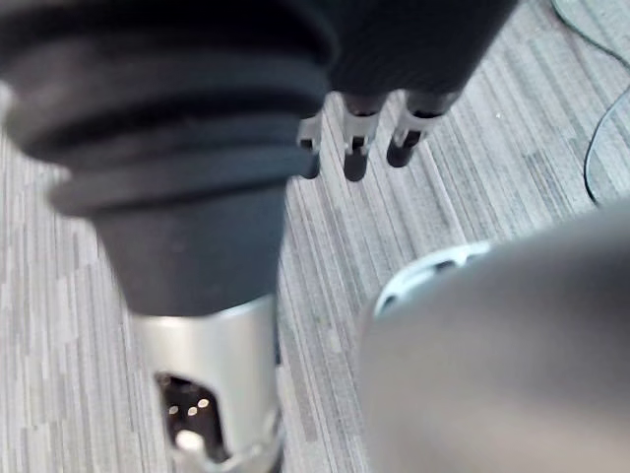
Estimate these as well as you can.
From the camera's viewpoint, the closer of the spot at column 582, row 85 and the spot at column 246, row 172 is the spot at column 246, row 172.
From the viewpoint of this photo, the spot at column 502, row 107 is 52.8cm away.
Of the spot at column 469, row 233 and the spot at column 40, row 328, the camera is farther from the spot at column 40, row 328.
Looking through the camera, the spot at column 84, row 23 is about 5.0cm away.
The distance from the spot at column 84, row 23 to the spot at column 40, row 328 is 136.4cm.
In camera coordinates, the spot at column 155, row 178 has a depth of 6.2cm.
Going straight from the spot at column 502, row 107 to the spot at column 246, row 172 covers 63.6cm.
